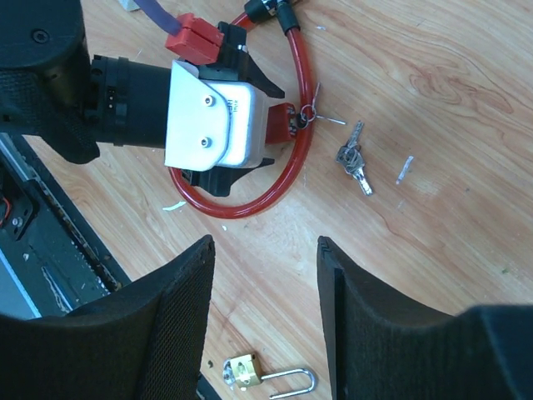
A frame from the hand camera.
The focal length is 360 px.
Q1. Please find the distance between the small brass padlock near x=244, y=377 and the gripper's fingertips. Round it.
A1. It's 25 centimetres.

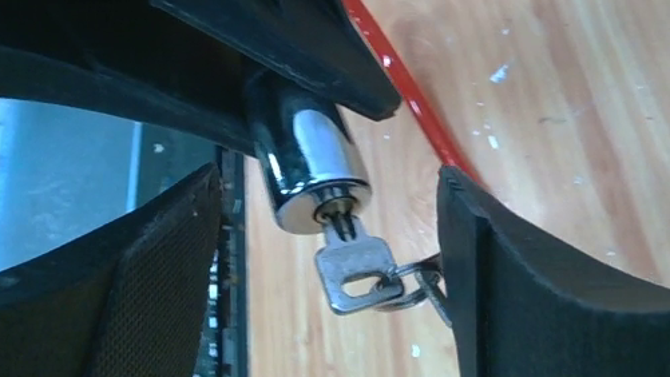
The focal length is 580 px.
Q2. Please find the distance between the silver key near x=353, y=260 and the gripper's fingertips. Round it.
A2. It's 3 centimetres.

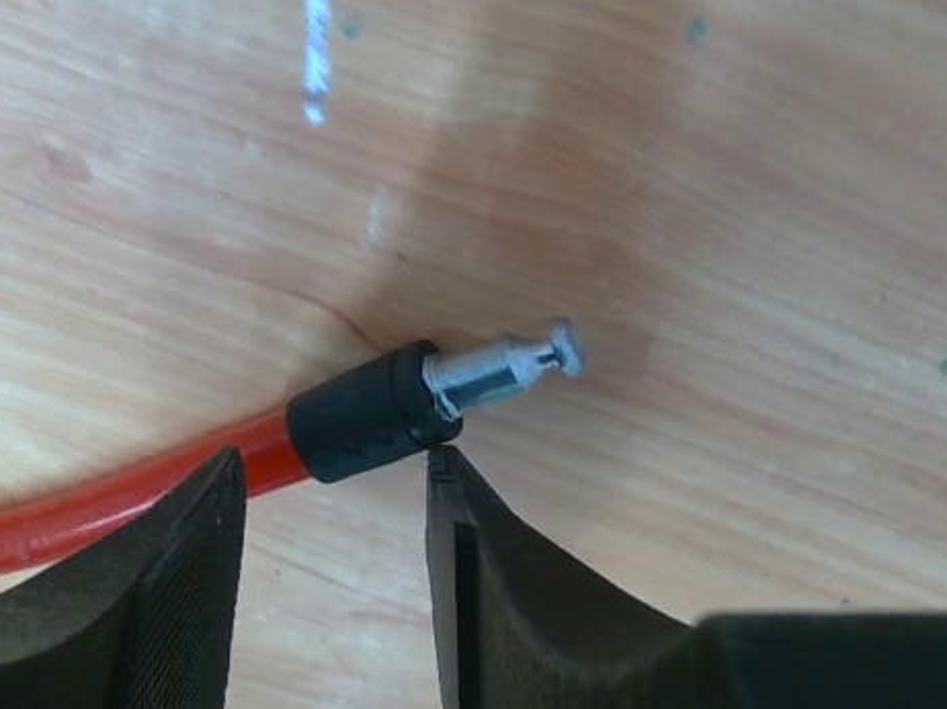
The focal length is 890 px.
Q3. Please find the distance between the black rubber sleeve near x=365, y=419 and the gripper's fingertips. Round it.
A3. It's 1 centimetre.

